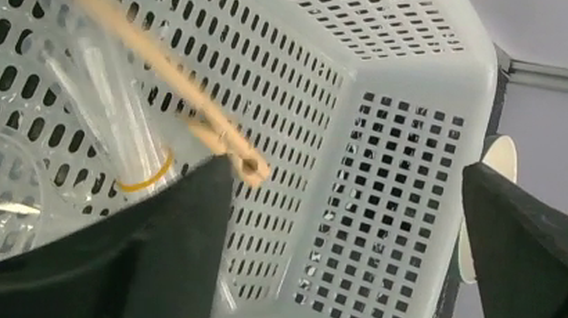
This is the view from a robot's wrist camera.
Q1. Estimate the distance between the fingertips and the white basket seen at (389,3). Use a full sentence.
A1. The Euclidean distance from the gripper fingertips to the white basket seen at (389,3) is 18.7 cm.

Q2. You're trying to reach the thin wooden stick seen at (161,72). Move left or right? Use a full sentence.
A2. The thin wooden stick seen at (161,72) lies to the gripper's left.

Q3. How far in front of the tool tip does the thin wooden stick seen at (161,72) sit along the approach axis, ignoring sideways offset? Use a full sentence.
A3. The forward offset of the thin wooden stick seen at (161,72) from the gripper's fingertips along the approach axis is 9.9 cm.

